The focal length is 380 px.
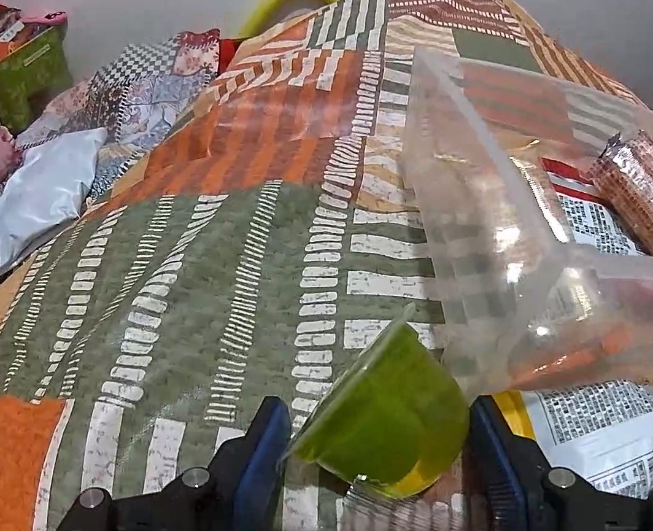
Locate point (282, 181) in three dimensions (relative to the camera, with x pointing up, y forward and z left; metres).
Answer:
(0.044, 0.196, 0.024)

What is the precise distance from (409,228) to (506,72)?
0.105m

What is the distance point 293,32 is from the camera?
0.456 m

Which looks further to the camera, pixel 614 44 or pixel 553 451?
pixel 614 44

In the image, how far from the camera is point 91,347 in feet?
0.425

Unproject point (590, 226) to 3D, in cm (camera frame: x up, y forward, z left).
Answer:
(2.1, 14.2, -11.9)

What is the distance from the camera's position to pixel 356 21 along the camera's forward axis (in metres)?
0.419

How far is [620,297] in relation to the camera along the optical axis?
0.229 feet

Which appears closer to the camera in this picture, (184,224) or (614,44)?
(184,224)

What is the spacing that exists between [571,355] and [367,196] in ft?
0.449

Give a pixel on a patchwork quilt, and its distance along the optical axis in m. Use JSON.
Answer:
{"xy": [184, 256], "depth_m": 0.163}

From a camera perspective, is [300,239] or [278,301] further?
[300,239]

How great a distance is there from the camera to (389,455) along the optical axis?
8.9 cm

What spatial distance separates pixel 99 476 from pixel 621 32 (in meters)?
2.161

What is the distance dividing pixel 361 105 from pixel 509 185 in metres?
0.237

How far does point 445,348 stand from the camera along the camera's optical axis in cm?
13.5

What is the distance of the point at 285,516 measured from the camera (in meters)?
0.096

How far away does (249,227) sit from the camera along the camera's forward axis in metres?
0.177
